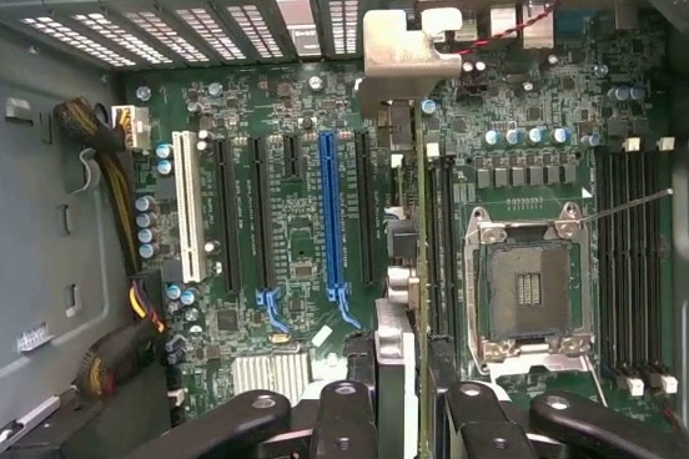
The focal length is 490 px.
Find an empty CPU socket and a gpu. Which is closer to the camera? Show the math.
Empty CPU socket: pixel (526, 291), depth ≈ 29.6 cm
Gpu: pixel (395, 401), depth ≈ 12.7 cm
Comparison: 12.7 < 29.6
Closer: gpu
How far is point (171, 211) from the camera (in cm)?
28.8
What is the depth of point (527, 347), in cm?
29.3
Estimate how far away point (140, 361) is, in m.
0.25
